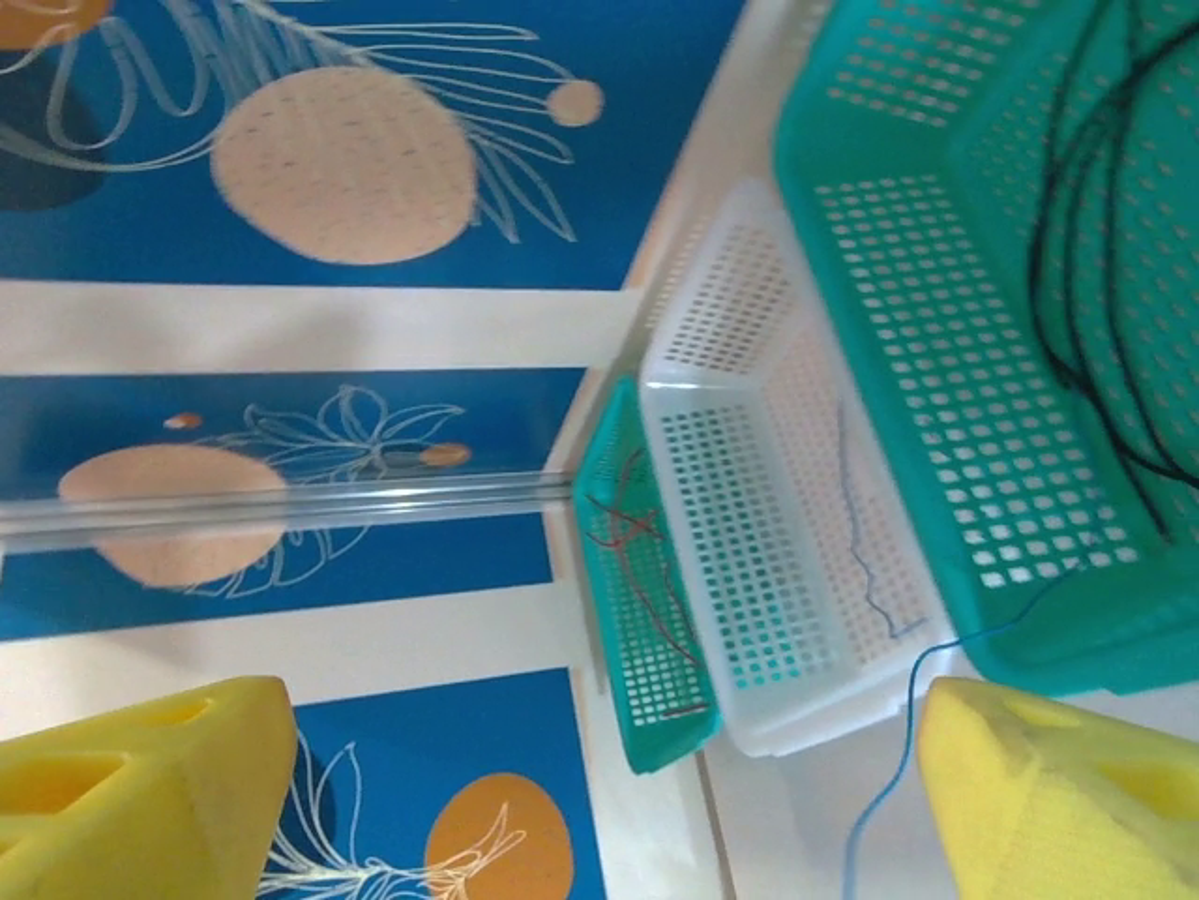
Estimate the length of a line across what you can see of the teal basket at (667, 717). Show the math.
Actual size ≈ 35.1 cm
Edge pixels: (596, 429), (678, 759)
Size in pixels = sqrt((678 - 596)^2 + (759 - 429)^2) = 340 px
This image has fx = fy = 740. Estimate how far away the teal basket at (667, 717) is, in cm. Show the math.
Distance from the camera = focal length * actual size / size in pixels = 740 * 35.1 / 340 = 76.4 cm
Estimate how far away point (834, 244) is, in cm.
41.8
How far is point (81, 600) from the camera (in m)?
0.806
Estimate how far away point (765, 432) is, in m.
0.661
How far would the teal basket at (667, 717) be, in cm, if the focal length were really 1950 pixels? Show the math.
Distance from the camera = focal length * actual size / size in pixels = 1950 * 35.1 / 340 = 201.3 cm
